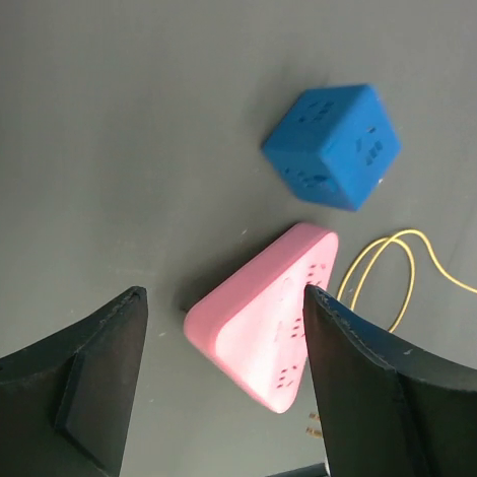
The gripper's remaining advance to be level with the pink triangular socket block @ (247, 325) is 4.2cm.
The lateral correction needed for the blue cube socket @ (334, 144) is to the right.
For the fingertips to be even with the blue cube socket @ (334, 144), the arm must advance 11.8cm.
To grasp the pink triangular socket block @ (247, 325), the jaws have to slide right.
